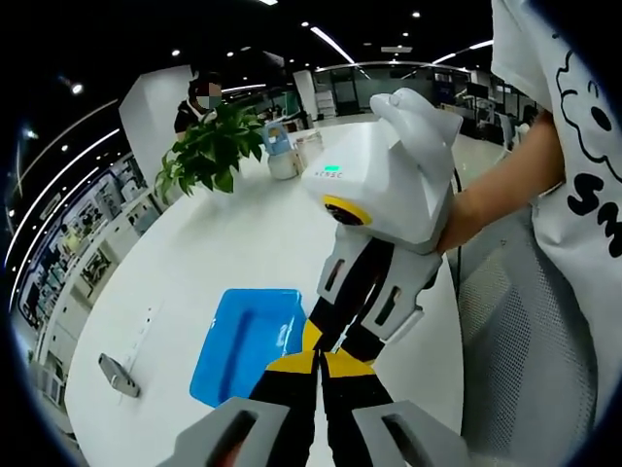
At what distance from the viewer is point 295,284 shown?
0.330 metres

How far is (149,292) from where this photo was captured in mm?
393

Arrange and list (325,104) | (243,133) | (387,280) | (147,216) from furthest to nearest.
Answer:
1. (325,104)
2. (147,216)
3. (243,133)
4. (387,280)

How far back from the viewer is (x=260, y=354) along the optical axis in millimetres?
246

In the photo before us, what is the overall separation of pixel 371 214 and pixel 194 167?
57.2cm

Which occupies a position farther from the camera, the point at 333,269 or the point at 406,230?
the point at 333,269

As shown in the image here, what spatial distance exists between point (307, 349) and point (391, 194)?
0.130m

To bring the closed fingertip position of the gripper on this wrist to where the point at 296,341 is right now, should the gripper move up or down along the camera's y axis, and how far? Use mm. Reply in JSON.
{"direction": "down", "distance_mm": 53}

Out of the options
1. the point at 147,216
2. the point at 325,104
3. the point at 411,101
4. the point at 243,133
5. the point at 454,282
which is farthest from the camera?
the point at 325,104

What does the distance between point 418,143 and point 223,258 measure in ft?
1.454

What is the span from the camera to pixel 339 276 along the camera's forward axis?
15.1 centimetres

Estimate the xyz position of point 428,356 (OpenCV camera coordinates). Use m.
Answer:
(0.130, 0.129, 0.201)

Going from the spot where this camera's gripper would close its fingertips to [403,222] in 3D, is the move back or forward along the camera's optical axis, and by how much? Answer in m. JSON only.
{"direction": "back", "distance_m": 0.029}

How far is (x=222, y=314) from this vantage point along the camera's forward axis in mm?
254

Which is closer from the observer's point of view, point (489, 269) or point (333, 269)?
point (333, 269)

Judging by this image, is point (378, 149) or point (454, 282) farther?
point (454, 282)

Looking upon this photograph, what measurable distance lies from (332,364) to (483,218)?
6.23 inches

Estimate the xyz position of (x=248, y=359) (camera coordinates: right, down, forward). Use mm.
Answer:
(-102, 151, 243)

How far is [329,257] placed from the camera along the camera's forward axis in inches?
6.41

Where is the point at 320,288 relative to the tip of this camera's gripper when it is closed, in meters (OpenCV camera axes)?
(-0.005, -0.028, 0.047)

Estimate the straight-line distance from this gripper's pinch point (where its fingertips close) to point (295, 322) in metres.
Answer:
0.129

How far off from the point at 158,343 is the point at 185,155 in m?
0.490

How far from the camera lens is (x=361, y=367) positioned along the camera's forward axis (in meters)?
0.086

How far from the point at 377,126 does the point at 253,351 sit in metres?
0.290

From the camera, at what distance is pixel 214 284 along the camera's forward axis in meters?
0.367

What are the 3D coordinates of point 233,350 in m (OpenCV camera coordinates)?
(-0.128, 0.145, 0.252)

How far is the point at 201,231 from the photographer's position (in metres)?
0.544
